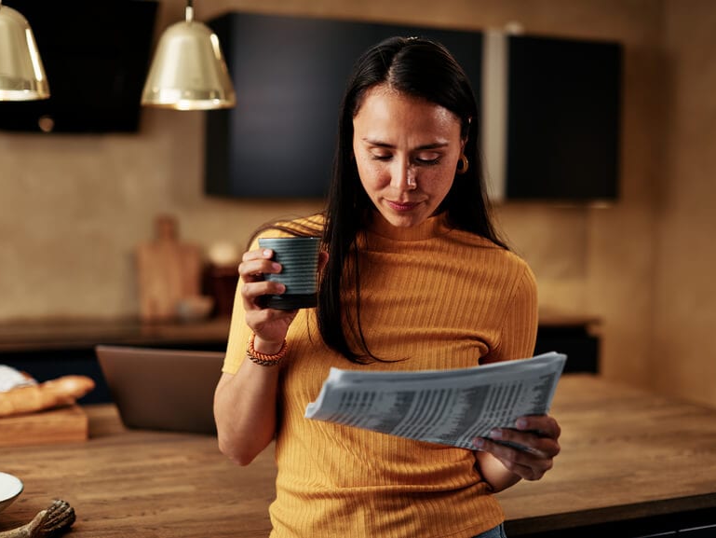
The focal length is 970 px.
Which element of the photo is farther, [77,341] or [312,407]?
[77,341]

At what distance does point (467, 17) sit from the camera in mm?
4737

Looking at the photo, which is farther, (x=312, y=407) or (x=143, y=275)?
(x=143, y=275)

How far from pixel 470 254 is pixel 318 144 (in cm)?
252

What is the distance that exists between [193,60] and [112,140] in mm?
2132

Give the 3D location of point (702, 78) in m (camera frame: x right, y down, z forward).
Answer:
(1.73, -0.95, 4.85)

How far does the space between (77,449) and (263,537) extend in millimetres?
692

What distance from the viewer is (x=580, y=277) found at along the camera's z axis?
5.06 m

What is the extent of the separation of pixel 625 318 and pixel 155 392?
3496mm

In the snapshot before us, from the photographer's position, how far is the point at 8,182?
13.1 feet

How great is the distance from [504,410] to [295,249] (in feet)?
1.20

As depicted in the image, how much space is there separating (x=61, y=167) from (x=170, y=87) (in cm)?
213

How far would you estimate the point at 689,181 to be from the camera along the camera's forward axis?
4939 millimetres

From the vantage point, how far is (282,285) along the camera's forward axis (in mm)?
1336

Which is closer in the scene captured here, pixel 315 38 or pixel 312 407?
pixel 312 407

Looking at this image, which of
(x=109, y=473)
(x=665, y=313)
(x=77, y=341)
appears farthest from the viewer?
(x=665, y=313)

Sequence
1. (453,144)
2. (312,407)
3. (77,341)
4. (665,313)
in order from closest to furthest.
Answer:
(312,407), (453,144), (77,341), (665,313)

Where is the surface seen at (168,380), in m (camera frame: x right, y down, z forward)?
(-0.43, 0.25, 2.22)

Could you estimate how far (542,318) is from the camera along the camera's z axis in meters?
4.36

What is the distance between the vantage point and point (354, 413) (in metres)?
1.26

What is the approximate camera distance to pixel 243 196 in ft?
13.0

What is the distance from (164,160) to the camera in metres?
4.24

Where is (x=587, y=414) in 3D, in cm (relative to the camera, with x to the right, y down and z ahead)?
(59, 38, 251)
